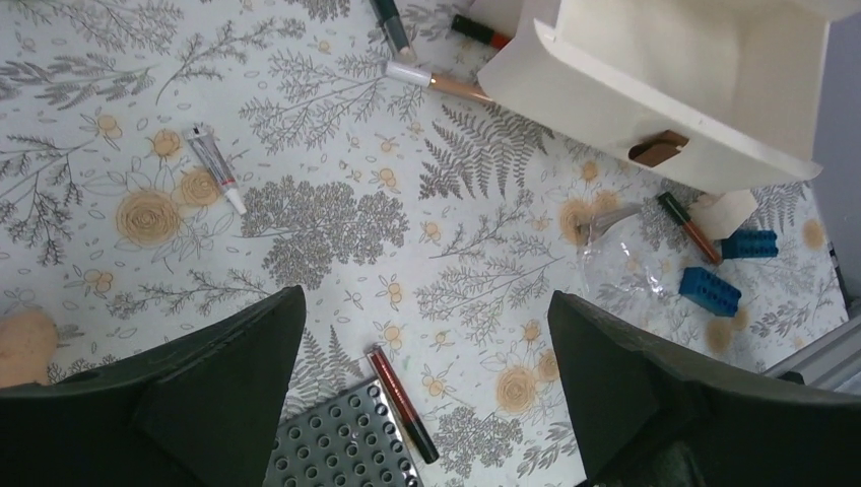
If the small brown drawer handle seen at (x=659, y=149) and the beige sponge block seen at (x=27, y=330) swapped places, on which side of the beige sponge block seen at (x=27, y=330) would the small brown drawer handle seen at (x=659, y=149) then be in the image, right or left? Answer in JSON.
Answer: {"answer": "left"}
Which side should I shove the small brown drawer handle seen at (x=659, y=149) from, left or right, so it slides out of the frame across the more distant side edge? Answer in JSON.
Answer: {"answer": "right"}
